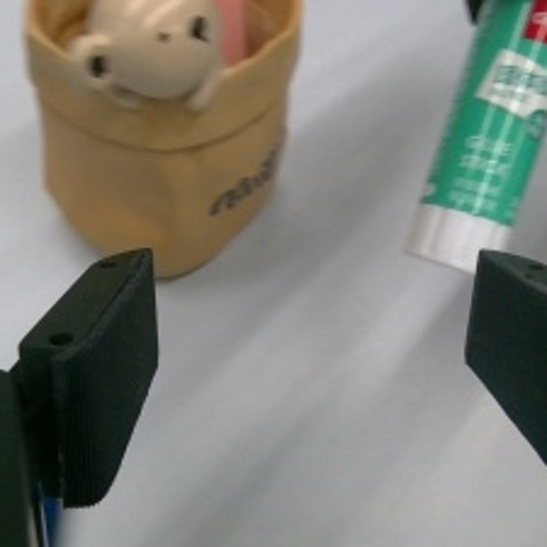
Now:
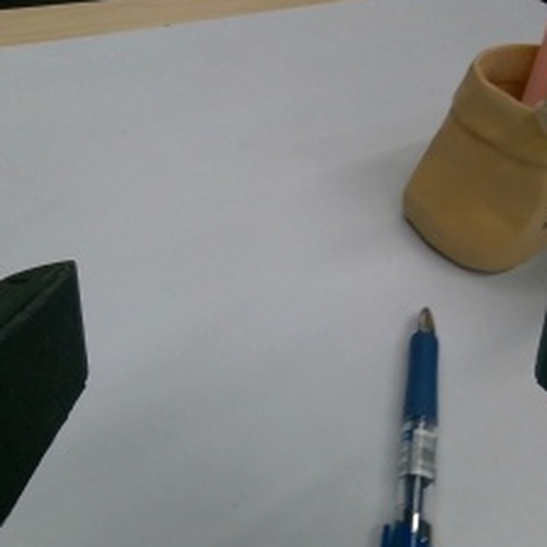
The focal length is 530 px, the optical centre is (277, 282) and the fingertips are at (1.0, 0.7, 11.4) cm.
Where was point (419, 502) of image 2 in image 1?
out of view
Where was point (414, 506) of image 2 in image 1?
out of view
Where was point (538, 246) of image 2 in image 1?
[225, 231]
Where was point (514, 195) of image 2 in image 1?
[143, 187]
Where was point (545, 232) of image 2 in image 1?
[223, 216]
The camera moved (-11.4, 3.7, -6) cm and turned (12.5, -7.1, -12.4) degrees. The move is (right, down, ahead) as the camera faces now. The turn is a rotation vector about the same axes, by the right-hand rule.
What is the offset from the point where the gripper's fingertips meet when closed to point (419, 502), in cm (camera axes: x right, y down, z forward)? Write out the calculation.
In image 1: out of view, so can't triangulate
Depth by eye ~ 16.3 cm
Right of the camera = (x - centre x) * depth / focal length = (419 - 277) * 16.3 / 530 = 4.4 cm
Down from the camera = (y - centre y) * depth / focal length = (502 - 282) * 16.3 / 530 = 6.8 cm
From the fingertips = (right, down, depth) - fingertips = (4.4, 6.8, 16.3) - (1.0, 0.7, 11.4) = (3.4, 6.1, 4.9) cm
Between the fingers? no
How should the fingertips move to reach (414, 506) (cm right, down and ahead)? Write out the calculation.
In image 1: out of view, so can't triangulate
Depth by eye ~ 16.2 cm
Right of the camera = (x - centre x) * depth / focal length = (414 - 277) * 16.2 / 530 = 4.2 cm
Down from the camera = (y - centre y) * depth / focal length = (506 - 282) * 16.2 / 530 = 6.8 cm
From the fingertips = (right, down, depth) - fingertips = (4.2, 6.8, 16.2) - (1.0, 0.7, 11.4) = (3.2, 6.1, 4.8) cm
Between the fingers? no
